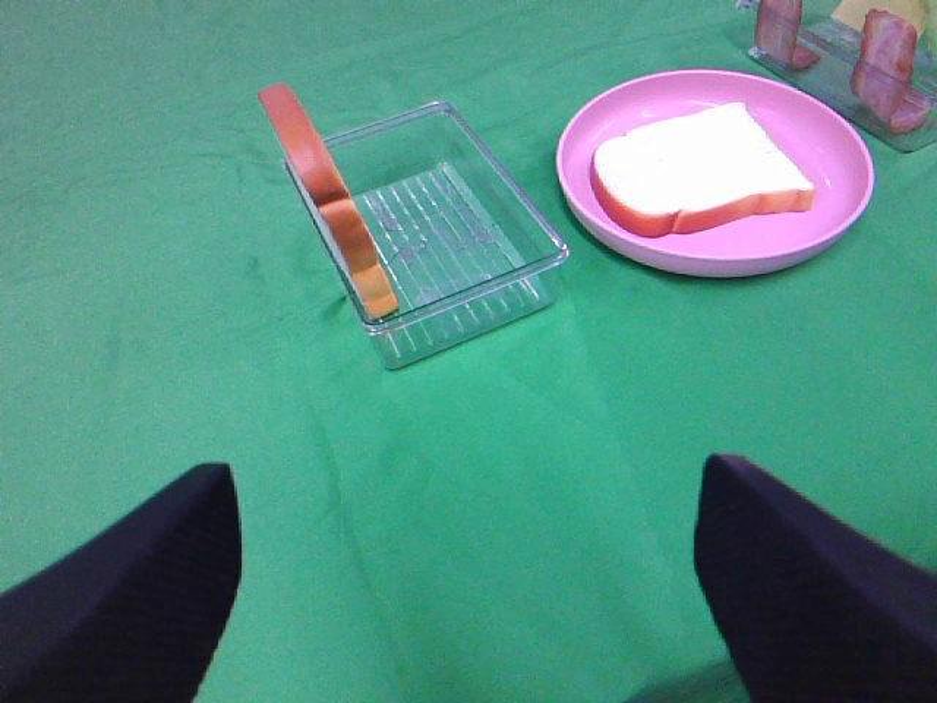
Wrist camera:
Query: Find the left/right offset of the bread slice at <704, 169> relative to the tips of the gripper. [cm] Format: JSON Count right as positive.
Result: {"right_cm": 17.3}
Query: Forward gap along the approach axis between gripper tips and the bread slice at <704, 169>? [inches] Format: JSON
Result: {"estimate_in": 16.1}
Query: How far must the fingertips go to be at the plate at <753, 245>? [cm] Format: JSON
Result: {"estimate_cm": 42.0}
